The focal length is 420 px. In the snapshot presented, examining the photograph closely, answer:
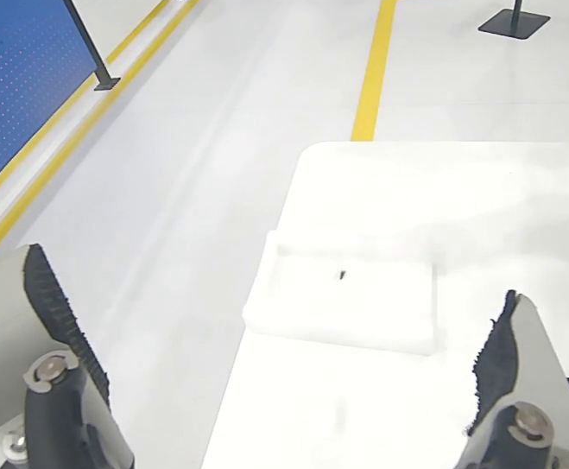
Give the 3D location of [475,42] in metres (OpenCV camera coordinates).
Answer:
(1.016, -1.020, 2.262)

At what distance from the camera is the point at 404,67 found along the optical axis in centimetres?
221.5

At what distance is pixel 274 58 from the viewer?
8.375ft

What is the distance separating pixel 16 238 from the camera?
6.100 feet

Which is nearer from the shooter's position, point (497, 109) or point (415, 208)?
point (415, 208)

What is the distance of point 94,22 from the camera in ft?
8.63

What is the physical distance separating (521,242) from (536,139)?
4.288 ft

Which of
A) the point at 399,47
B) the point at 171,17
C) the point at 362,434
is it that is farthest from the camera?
the point at 171,17

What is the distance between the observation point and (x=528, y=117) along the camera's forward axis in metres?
1.78

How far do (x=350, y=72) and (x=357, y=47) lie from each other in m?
0.27

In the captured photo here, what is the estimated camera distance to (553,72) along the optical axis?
6.470 ft

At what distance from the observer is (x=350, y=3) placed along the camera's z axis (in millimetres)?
2869

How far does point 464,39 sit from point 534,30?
363mm

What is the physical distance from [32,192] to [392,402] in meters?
2.19

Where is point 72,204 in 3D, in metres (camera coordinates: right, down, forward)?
(-1.012, -0.146, 1.949)

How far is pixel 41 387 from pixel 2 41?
100.59 inches

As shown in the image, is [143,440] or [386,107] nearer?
[143,440]

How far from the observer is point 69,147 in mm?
2320

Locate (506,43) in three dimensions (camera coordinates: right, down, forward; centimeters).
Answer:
(115.4, -99.2, 220.3)

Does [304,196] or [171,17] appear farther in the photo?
[171,17]

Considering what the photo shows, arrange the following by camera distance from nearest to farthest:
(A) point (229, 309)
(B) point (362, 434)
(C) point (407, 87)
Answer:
(B) point (362, 434) < (A) point (229, 309) < (C) point (407, 87)

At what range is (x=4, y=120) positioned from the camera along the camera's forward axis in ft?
6.78

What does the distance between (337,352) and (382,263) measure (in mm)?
155
